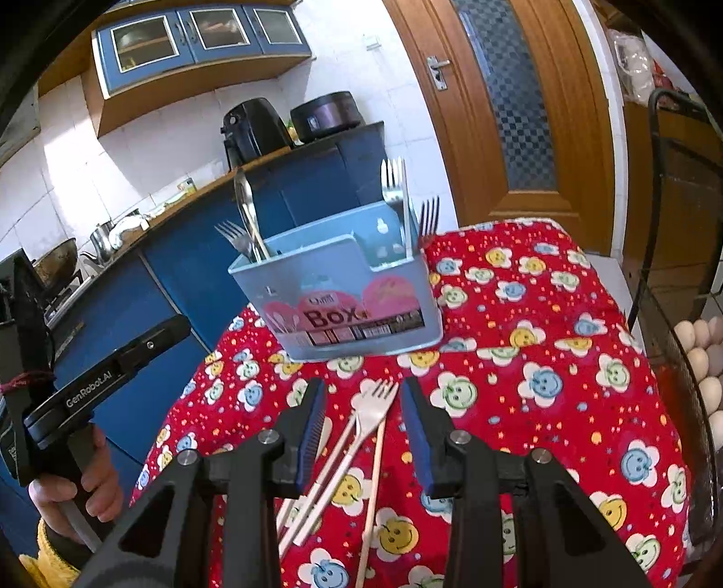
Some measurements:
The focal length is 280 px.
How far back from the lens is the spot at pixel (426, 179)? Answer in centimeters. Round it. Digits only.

135

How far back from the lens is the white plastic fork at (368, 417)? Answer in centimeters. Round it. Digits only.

22

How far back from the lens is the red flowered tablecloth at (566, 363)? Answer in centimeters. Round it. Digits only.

18

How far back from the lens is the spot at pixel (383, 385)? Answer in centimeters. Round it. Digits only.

24

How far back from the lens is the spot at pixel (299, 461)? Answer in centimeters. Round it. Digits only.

7

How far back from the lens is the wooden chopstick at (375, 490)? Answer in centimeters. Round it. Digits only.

17

